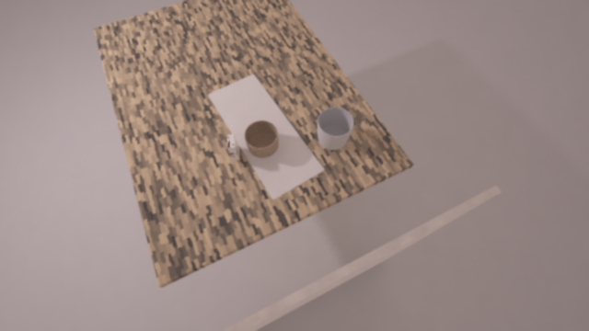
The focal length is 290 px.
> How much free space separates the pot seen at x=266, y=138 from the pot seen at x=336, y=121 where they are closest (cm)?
13.9
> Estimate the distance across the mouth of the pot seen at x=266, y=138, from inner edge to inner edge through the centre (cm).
11.1
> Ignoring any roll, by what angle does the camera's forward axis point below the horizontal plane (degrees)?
63
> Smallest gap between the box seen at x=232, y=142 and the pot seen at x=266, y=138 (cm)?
3.1
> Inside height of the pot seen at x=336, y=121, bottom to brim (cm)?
9.7
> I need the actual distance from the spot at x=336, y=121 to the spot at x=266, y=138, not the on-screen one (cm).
26.6
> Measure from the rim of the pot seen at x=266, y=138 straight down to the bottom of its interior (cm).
6.6
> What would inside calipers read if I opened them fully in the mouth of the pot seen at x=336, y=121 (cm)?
11.7
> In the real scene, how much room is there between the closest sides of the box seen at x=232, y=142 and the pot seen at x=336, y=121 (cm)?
28.6
